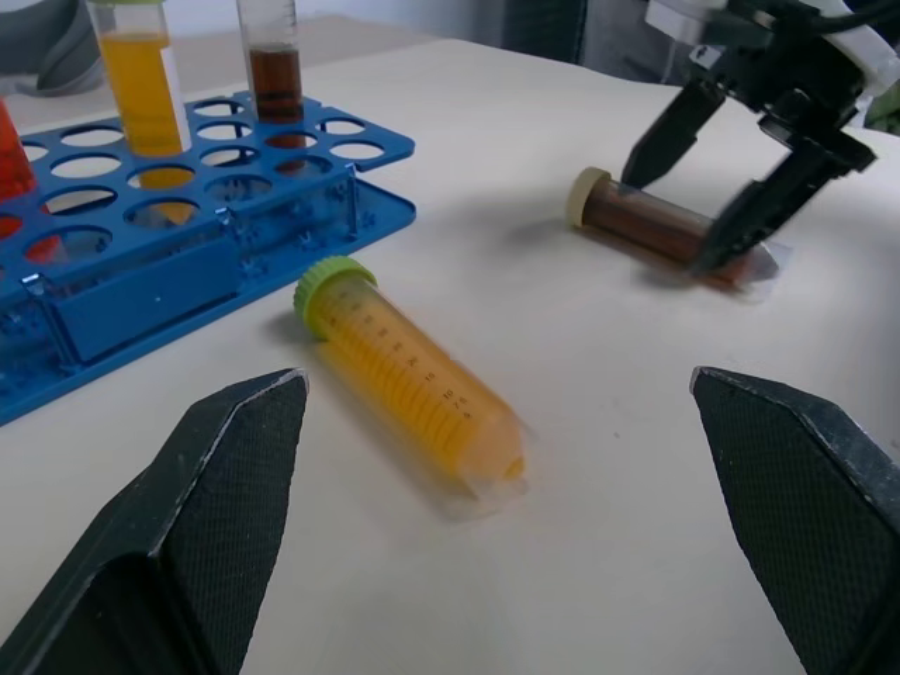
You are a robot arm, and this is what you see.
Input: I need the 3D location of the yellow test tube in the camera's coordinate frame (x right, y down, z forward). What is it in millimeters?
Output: (3, 26, 171)
